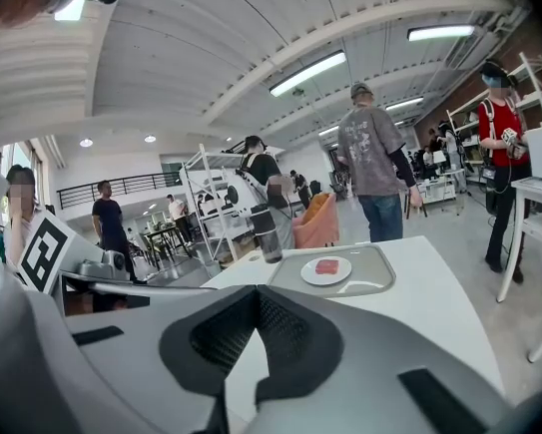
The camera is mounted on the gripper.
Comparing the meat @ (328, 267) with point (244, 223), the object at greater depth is point (244, 223).
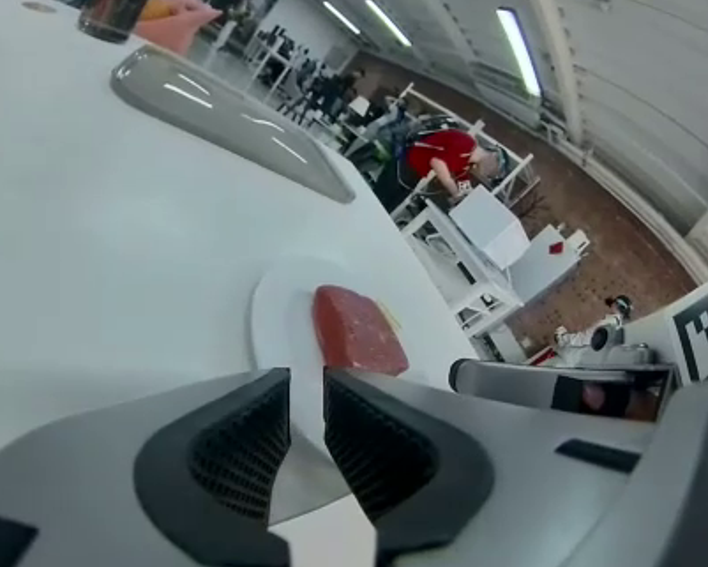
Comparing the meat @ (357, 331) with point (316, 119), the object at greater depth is point (316, 119).
